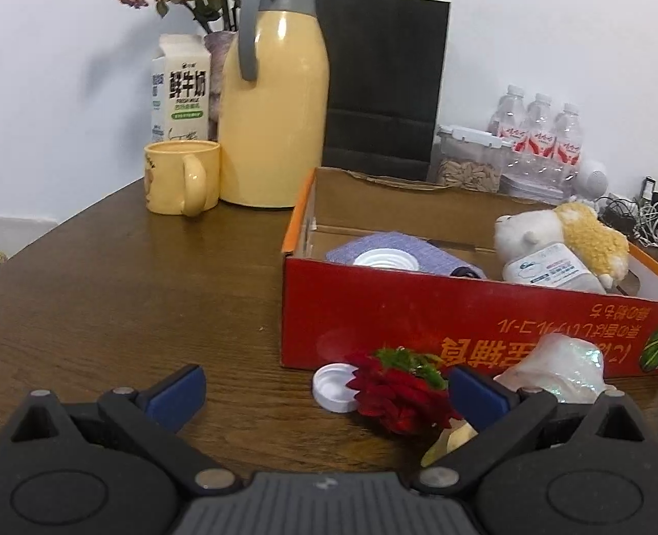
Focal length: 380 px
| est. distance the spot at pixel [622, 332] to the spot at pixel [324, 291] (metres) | 0.20 |
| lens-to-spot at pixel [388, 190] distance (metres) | 0.39 |
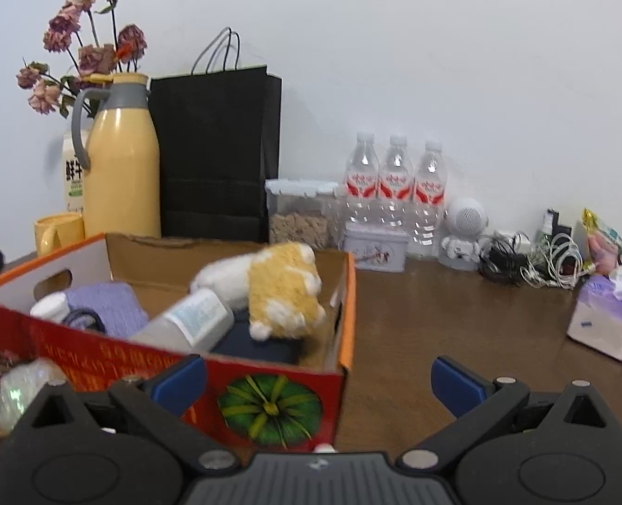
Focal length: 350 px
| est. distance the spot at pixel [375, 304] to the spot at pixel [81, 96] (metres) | 0.52 |
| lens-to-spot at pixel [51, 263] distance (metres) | 0.30 |
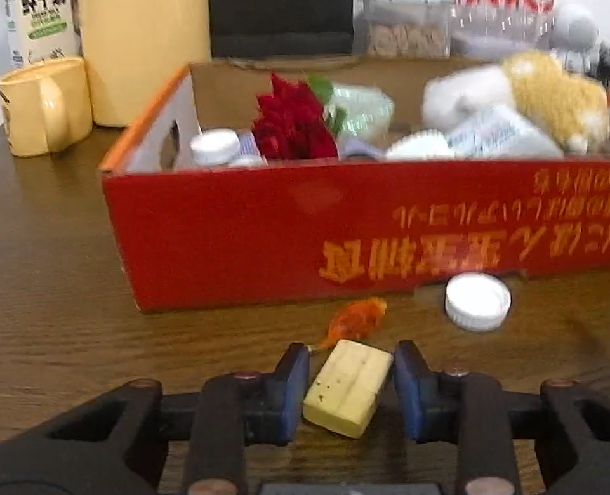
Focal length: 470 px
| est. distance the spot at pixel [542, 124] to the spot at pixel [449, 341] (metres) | 0.18 |
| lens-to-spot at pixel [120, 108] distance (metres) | 0.43 |
